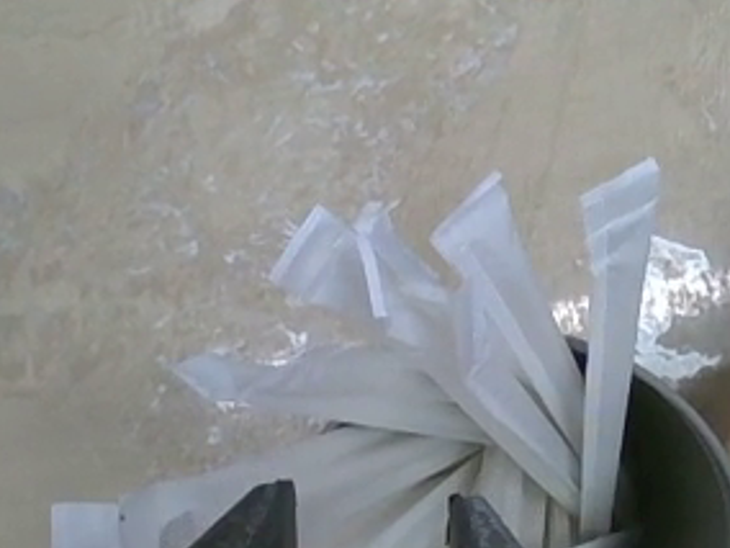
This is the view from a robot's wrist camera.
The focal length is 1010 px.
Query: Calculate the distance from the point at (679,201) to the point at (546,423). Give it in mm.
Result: Approximately 185 mm.
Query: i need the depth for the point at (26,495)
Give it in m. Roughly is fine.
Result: Approximately 0.39 m.
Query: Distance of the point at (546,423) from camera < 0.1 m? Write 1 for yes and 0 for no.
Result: 0
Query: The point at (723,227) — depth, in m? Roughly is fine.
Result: Approximately 0.37 m.
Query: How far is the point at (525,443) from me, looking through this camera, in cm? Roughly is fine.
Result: Approximately 22 cm.
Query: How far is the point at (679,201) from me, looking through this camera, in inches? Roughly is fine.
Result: Approximately 15 in.
